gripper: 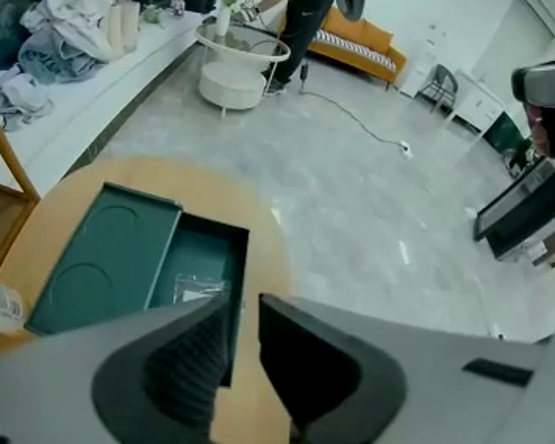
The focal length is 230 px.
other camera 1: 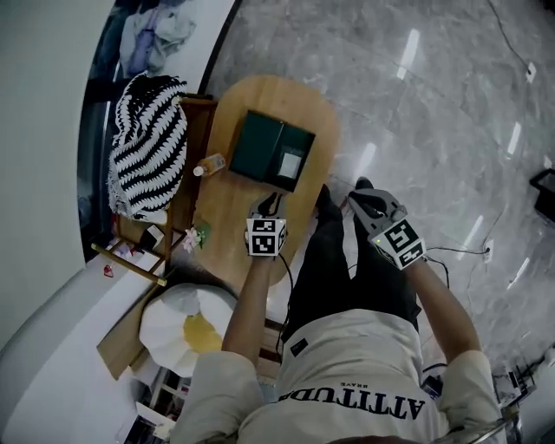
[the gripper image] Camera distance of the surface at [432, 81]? 3.08 meters
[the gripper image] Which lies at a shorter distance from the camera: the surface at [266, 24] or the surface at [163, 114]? the surface at [163, 114]
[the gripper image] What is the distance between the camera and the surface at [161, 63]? 1.22 meters
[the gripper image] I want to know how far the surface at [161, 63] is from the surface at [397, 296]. 1.94 meters
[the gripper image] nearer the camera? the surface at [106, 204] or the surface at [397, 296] the surface at [106, 204]
